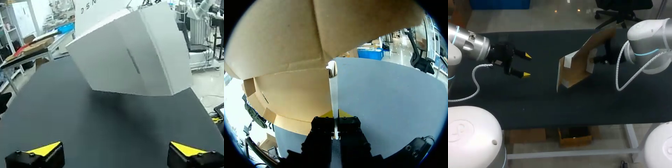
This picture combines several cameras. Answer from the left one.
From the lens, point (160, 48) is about 0.18 metres away.
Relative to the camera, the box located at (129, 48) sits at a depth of 0.21 metres.
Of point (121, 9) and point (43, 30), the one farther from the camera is point (43, 30).
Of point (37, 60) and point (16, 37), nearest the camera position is point (37, 60).
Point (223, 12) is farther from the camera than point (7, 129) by 1.02 metres.
